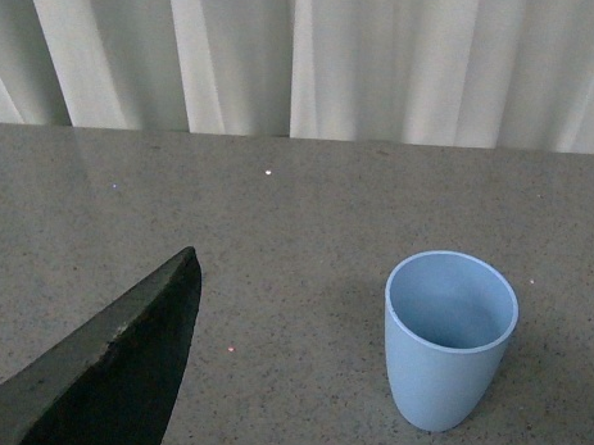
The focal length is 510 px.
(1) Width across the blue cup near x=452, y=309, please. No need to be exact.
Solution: I'd say 7 cm.
